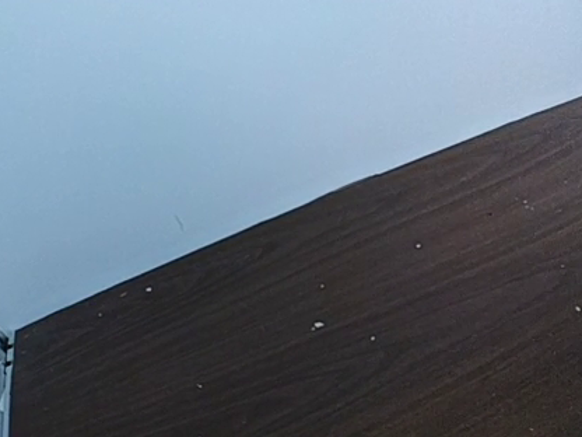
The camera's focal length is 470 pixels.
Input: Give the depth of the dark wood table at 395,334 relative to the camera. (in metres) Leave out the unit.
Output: 0.414
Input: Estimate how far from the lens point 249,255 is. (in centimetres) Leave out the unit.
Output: 53.5
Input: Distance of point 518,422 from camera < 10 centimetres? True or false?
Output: False.
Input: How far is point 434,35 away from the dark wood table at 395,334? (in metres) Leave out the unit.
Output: 0.350
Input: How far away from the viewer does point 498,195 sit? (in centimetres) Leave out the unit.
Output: 51.4
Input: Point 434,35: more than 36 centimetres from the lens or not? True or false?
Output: True.
